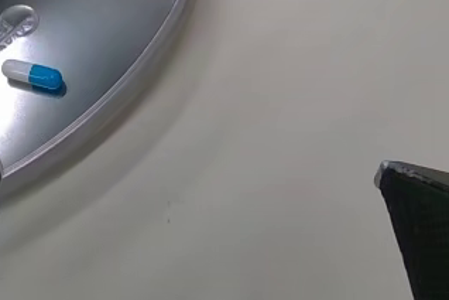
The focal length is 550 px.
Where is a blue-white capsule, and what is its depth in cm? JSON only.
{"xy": [26, 72], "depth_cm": 20.1}
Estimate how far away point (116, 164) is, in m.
0.193
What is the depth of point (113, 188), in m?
0.190
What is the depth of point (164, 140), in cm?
19.6
